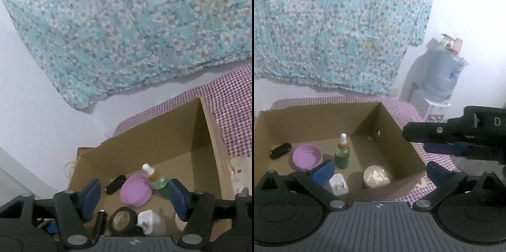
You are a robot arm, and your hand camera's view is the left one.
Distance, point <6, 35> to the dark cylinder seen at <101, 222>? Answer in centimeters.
~113.8 cm
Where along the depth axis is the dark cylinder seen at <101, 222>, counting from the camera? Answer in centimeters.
~37.2 cm
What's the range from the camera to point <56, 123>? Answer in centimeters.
~105.2 cm
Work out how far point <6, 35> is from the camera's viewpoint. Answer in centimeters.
~91.7 cm
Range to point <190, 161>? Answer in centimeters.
~36.2 cm
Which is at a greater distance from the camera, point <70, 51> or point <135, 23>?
point <70, 51>
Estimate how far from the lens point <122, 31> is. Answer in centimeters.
~85.5 cm
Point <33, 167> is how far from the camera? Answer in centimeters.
~84.9 cm
